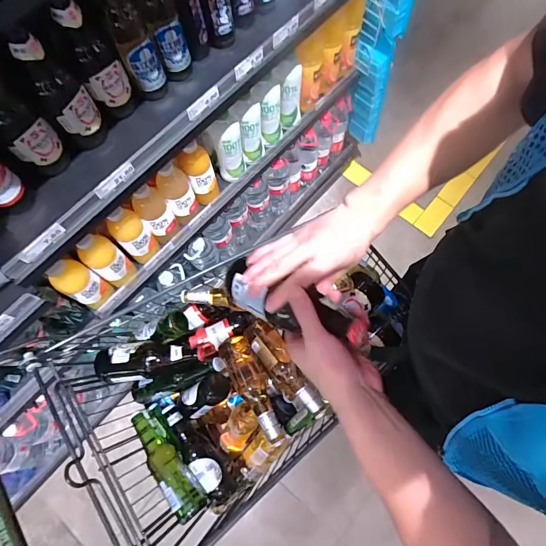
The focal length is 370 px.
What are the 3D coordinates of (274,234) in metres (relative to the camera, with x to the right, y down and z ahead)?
(0.008, -0.157, 1.525)

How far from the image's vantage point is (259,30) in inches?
35.60

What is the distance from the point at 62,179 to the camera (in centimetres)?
77.3

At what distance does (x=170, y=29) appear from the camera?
2.436 feet

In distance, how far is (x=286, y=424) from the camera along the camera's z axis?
76.1 centimetres

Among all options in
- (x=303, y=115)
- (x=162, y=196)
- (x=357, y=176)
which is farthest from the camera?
(x=357, y=176)

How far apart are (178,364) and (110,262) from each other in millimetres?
373

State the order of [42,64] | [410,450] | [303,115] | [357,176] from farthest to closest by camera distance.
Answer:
[357,176]
[303,115]
[42,64]
[410,450]

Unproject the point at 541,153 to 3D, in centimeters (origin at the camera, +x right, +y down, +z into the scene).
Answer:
(20.4, -9.0, 27.5)

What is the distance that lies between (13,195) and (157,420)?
20.41 inches

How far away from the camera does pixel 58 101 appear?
2.302 feet

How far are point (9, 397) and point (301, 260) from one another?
937 millimetres

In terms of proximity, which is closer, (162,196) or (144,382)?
(144,382)

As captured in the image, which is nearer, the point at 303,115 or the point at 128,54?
the point at 128,54

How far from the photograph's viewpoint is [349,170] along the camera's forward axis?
171.3 centimetres

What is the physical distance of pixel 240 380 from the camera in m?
0.76

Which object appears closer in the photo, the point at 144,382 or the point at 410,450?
the point at 410,450

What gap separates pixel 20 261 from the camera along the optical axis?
2.281 feet

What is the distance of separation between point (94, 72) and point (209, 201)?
0.46 metres

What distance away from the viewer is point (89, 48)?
2.249 feet

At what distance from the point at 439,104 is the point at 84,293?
0.85 metres

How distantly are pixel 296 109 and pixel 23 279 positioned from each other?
34.21 inches

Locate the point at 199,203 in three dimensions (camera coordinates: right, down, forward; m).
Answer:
(-0.215, -0.204, 1.107)
